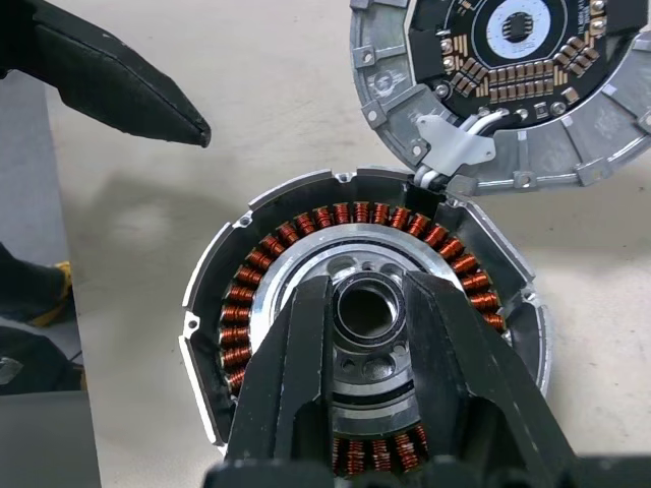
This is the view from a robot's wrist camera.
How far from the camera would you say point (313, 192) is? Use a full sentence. Along the camera's viewing axis, point (313, 192) is 5.1 inches out.
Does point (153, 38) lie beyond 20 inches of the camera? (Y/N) N
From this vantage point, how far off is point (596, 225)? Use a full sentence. From the viewpoint of this photo, point (596, 225) is 5.7 inches away.
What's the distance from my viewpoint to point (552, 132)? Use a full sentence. The camera depth at point (552, 132) is 4.3 inches.
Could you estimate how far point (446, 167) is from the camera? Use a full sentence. The camera depth at point (446, 167) is 4.7 inches.
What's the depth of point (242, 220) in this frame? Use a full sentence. From the lens, point (242, 220) is about 4.9 inches away.
